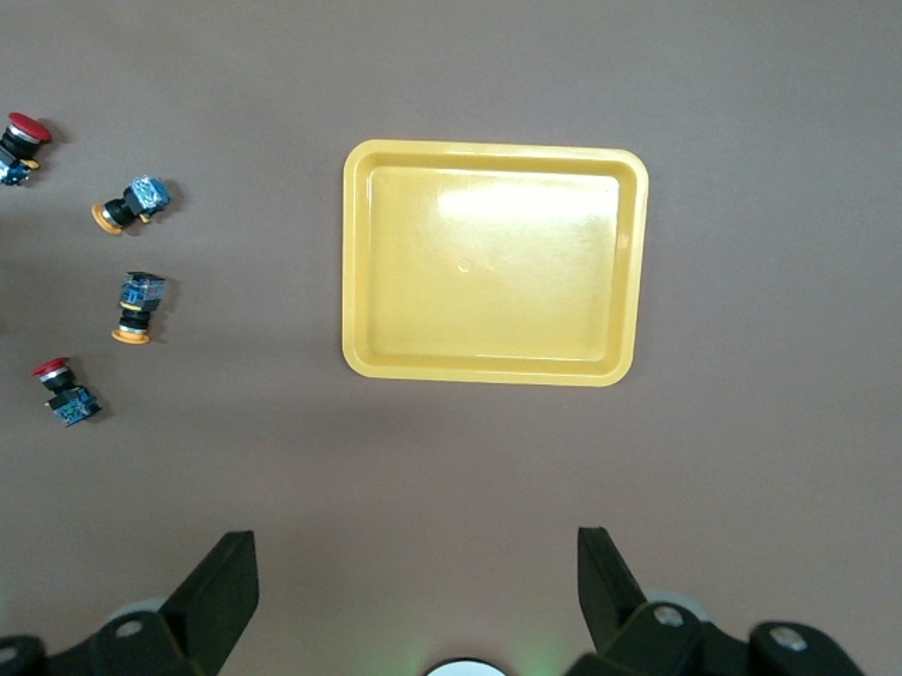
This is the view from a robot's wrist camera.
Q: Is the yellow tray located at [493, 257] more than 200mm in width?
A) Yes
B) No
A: A
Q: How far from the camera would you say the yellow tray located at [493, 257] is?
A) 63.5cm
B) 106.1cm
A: A
